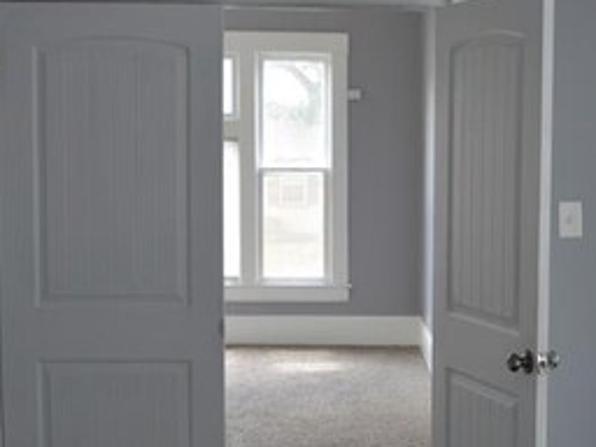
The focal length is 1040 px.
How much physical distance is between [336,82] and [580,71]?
178 inches

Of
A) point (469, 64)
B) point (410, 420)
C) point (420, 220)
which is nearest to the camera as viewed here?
point (469, 64)

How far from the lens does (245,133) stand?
7951mm

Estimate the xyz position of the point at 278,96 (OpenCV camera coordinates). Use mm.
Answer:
(-137, -957, 8002)

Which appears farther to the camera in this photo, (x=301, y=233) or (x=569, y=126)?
(x=301, y=233)

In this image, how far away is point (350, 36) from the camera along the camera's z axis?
7.87 meters

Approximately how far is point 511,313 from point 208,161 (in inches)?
45.0

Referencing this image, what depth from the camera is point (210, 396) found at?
356 cm

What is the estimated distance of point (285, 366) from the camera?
721 centimetres

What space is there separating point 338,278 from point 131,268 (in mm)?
4472

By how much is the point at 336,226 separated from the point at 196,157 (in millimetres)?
4450

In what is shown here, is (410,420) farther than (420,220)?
No

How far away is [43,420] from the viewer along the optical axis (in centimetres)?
361

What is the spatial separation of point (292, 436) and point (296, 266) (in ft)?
8.86

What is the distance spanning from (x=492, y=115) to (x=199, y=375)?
4.31ft

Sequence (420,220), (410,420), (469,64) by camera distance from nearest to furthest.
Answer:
(469,64) → (410,420) → (420,220)

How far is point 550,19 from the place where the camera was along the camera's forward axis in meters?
2.81

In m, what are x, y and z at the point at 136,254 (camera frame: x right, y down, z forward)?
(-0.52, 0.10, 3.55)

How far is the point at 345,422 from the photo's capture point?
5694 mm

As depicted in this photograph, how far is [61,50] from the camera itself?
11.6 feet

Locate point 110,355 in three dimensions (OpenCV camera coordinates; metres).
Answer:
(-0.61, 0.44, 3.57)

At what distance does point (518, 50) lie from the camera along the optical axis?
116 inches

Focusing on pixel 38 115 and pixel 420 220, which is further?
pixel 420 220
